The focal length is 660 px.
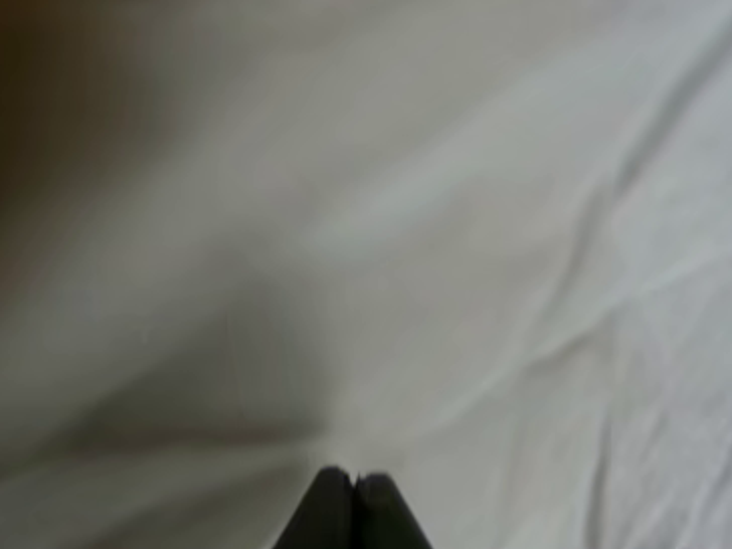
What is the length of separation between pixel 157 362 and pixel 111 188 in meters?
0.03

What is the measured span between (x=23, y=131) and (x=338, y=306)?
66mm

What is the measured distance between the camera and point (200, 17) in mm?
101

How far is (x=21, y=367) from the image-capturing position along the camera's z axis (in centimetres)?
10.7

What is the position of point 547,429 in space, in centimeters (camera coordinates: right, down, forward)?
(5.0, 4.3, 18.1)

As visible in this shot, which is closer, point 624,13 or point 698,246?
point 624,13

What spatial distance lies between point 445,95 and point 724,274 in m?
0.12

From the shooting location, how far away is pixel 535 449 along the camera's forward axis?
0.18 metres

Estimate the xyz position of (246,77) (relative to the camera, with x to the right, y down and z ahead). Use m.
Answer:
(-0.020, -0.033, 0.108)

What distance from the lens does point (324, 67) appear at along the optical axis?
11.3 cm

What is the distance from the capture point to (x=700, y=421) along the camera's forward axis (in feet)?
0.71

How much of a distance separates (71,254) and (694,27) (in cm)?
14.2

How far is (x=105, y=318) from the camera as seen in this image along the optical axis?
11.2 cm

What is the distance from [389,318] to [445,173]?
0.108ft

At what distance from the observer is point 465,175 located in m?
0.14

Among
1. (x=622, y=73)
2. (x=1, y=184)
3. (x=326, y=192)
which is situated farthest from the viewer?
(x=622, y=73)

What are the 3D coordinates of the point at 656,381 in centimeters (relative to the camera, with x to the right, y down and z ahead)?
(8.7, 3.2, 19.8)

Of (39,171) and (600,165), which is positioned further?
(600,165)

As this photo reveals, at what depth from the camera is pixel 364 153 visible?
12.3cm

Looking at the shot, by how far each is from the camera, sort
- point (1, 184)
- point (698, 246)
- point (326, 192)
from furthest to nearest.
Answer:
point (698, 246), point (326, 192), point (1, 184)

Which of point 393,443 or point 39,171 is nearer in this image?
point 39,171

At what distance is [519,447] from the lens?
0.585 feet

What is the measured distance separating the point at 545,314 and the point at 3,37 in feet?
0.42
